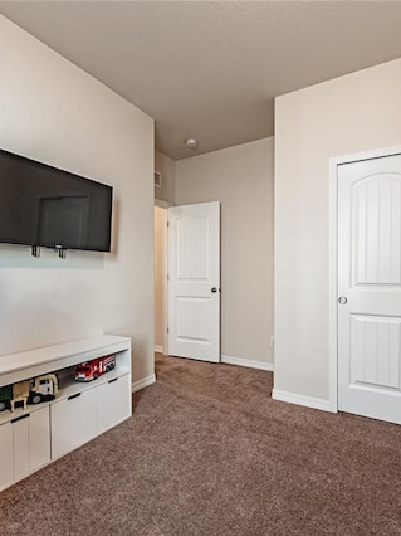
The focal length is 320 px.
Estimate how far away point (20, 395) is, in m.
1.856
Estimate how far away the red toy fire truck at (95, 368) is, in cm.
232.5
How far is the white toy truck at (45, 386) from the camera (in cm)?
197.3
